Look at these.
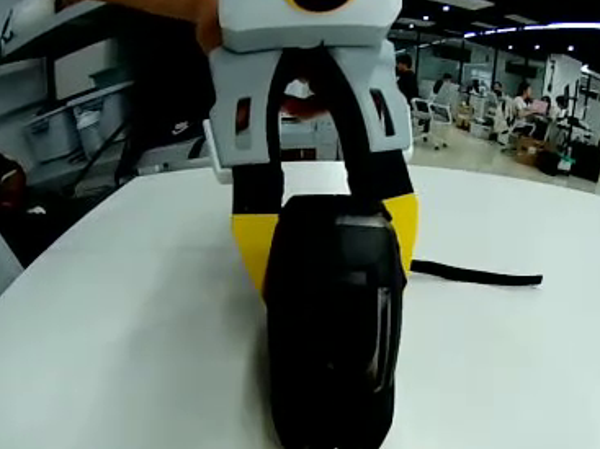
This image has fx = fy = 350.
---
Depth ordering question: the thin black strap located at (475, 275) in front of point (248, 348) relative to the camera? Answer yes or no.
no

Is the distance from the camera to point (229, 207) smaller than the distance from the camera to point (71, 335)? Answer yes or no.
no

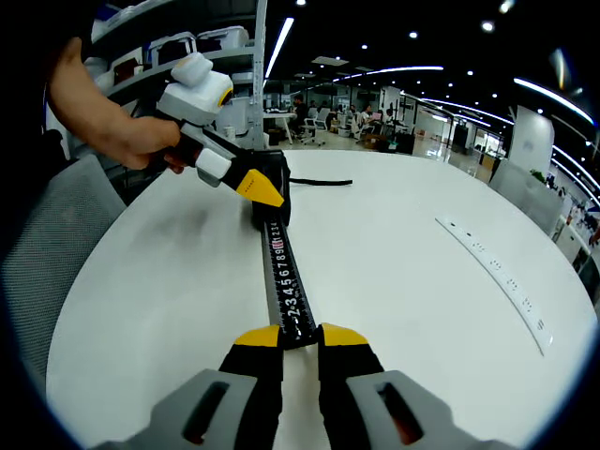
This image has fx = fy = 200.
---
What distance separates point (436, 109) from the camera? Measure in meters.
4.082 meters

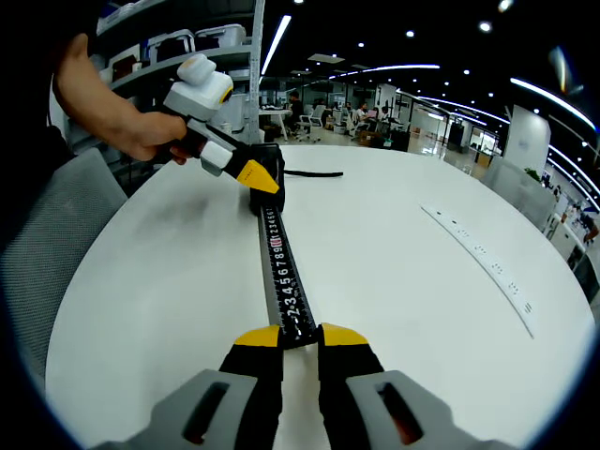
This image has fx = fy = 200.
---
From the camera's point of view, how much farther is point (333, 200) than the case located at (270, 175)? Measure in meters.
0.074 meters

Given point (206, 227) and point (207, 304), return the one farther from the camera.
point (206, 227)

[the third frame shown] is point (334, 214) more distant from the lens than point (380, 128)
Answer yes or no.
no

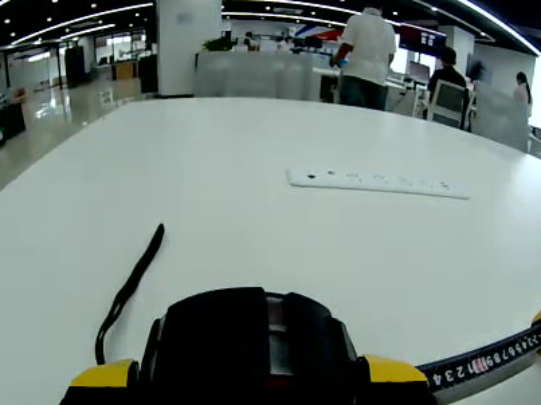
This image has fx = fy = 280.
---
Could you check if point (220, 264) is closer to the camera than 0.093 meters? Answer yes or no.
no

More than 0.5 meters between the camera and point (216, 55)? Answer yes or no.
yes

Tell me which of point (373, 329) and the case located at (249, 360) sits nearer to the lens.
the case located at (249, 360)

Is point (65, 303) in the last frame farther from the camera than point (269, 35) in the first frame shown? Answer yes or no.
yes

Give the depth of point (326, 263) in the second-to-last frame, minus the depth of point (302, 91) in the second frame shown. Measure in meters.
-4.689 meters

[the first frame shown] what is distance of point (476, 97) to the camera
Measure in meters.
4.518 meters

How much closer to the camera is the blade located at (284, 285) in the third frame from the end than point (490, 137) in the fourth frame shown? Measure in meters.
0.963 meters

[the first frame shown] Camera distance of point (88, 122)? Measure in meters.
1.049 meters

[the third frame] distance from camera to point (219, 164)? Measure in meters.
0.200 meters

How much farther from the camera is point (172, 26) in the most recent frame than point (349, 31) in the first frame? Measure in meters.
4.084 meters

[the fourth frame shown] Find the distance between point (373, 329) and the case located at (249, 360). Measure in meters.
0.139 meters

